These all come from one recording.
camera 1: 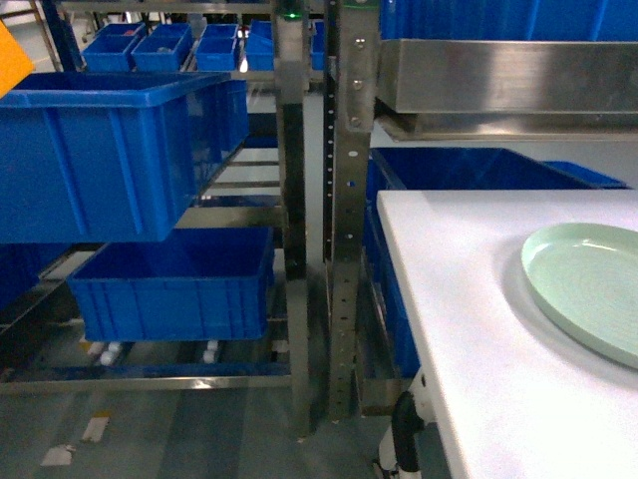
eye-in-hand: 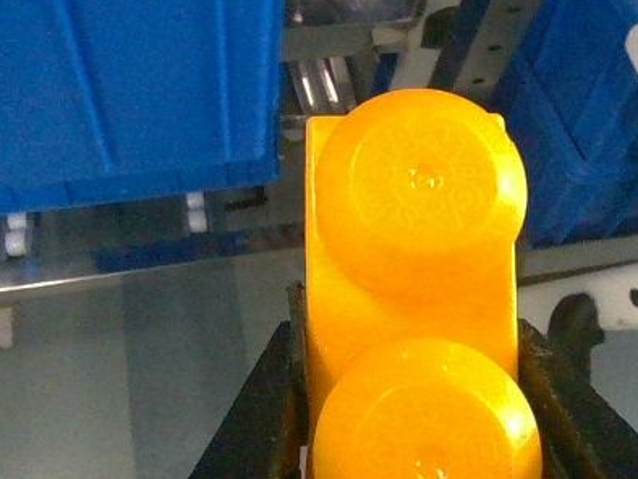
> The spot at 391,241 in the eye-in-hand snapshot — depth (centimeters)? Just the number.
7.9
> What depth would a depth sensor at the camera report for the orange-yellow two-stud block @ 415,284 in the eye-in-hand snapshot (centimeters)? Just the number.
8.3
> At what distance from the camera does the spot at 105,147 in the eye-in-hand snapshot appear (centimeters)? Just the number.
35.2
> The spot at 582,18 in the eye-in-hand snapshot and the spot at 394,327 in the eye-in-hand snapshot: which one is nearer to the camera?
spot at 394,327 in the eye-in-hand snapshot
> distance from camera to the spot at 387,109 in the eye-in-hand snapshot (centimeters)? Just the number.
8.4
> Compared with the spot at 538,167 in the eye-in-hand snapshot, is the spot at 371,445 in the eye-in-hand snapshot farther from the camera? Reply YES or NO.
NO
